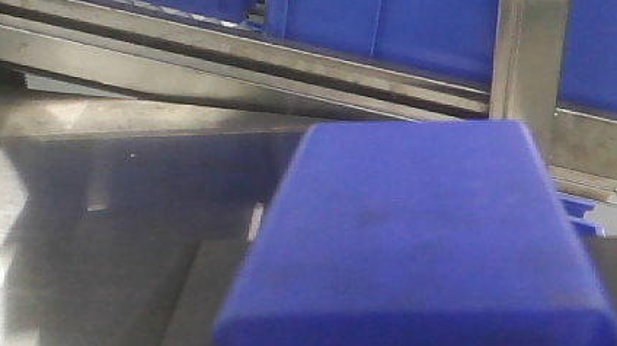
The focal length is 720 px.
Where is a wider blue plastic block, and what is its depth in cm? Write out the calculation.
Location: (416, 314)
Edges: (230, 292), (604, 292)
Span in the image = 604 - 230 = 374 px
True span ~ 3.9 cm
Distance from the camera = focal length * true span / span in the image = 720 * 3.9 / 374 = 7.5 cm
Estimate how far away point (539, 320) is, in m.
0.072
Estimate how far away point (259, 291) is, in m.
0.077
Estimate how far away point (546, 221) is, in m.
0.088
